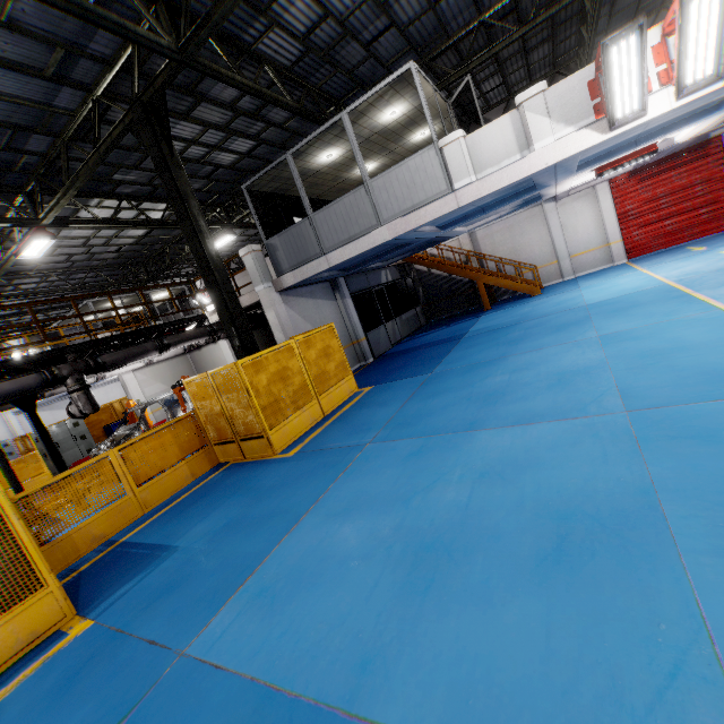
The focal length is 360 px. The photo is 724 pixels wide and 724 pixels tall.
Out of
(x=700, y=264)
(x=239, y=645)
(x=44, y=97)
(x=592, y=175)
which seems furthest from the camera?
(x=592, y=175)

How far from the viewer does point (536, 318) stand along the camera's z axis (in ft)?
39.5

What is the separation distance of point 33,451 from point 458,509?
18.5 metres

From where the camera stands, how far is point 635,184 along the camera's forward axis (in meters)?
16.1

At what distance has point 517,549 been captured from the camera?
10.4 feet

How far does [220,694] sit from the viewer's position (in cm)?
286

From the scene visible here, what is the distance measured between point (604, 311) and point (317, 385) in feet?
26.3

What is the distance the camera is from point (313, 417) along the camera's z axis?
370 inches

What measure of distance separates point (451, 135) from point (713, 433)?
7.61 m

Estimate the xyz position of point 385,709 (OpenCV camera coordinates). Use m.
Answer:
(0.15, 2.24, 2.33)

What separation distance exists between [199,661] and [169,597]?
1.39 metres

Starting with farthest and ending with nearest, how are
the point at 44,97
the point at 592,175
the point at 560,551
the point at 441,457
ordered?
the point at 592,175 → the point at 44,97 → the point at 441,457 → the point at 560,551

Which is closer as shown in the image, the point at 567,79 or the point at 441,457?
the point at 441,457

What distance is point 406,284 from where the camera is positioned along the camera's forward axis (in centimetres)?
2084

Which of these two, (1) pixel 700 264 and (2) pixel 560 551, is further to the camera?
(1) pixel 700 264

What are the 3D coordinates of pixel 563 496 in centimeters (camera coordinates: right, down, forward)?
(201, 134, 361)

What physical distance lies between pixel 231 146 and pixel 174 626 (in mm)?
13940

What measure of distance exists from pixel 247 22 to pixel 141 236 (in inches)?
492

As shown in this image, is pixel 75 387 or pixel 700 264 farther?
pixel 700 264

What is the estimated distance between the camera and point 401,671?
8.29 ft

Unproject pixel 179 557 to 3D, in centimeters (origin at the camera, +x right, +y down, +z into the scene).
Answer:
(-263, 281, 521)

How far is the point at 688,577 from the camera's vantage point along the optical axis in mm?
2441

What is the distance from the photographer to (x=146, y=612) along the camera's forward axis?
4.22 meters
